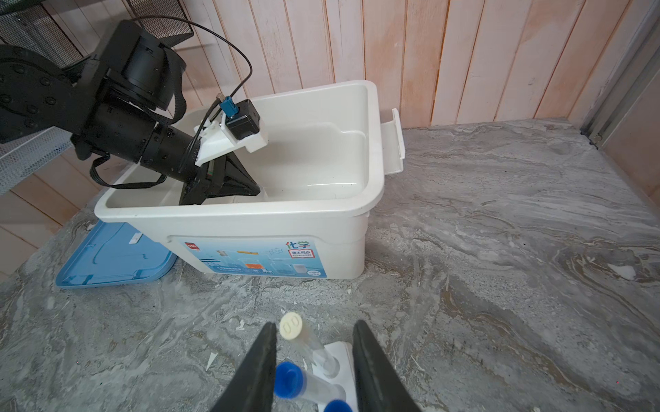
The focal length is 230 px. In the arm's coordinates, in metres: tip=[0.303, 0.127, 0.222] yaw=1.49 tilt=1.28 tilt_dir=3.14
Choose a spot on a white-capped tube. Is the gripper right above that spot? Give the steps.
White-capped tube: at (290, 326)
Going straight down, the gripper lands at: (358, 405)
Error right in the picture ≈ -0.023 m
Error up in the picture ≈ 0.018 m
Picture right, in the arm's axes = (cos(yaw), sin(yaw)) = (cos(1.49), sin(1.49)) = (0.081, 0.997)
Picture up, in the arm's axes = (-sin(yaw), cos(yaw)) = (-0.997, 0.081)
Move = error right × picture right + error up × picture up = -0.023 × (0.081, 0.997) + 0.018 × (-0.997, 0.081) = (-0.020, -0.021) m
Goal = tip + move = (0.303, 0.127) + (-0.020, -0.021) = (0.283, 0.106) m
Length of the move = √((-0.020)² + (-0.021)²) = 0.029 m
Lined up (within 0.02 m)? 0.029 ≥ 0.02, so no
